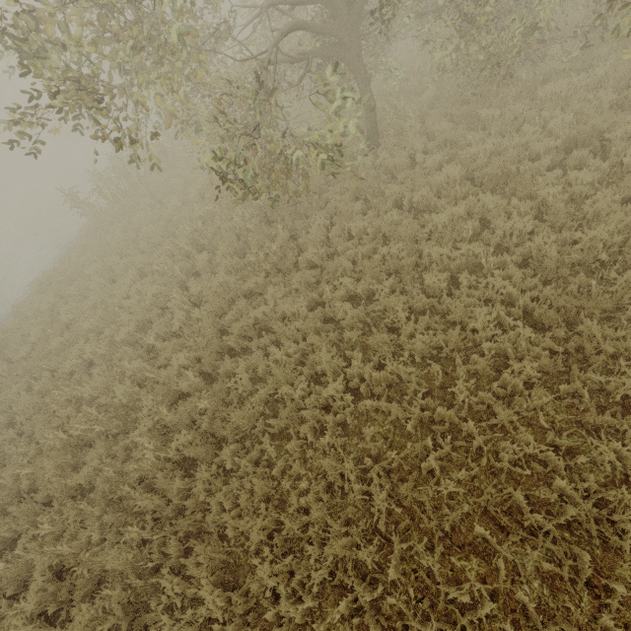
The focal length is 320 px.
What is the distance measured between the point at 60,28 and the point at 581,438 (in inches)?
381

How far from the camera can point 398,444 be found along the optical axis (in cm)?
498

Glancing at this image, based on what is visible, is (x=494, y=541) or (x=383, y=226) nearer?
(x=494, y=541)

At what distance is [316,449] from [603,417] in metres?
4.03

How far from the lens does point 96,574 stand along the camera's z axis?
5.52 m

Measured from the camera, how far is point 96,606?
16.0 ft

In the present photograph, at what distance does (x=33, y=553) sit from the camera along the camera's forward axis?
6102mm

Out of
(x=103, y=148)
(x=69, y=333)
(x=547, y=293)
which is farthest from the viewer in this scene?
(x=103, y=148)

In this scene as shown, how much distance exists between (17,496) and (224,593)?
6.15 metres

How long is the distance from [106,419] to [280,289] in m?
5.01

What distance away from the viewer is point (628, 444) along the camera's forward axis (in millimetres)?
3871

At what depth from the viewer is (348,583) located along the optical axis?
4.11m

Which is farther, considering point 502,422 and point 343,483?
point 343,483

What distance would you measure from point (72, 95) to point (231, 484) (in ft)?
21.3

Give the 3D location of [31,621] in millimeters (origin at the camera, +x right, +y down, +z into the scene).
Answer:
(-4712, 5071, 5227)

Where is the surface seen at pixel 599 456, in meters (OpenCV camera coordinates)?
(3.52, 1.75, 3.90)

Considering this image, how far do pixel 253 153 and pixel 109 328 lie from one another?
272 inches

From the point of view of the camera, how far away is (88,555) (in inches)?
208

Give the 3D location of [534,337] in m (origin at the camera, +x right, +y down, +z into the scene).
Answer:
(3.54, 0.36, 5.09)

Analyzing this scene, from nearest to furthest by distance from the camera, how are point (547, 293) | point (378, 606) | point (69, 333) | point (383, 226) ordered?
point (378, 606) → point (547, 293) → point (383, 226) → point (69, 333)

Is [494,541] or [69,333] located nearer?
[494,541]

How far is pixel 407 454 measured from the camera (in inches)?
191

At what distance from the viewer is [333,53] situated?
789cm
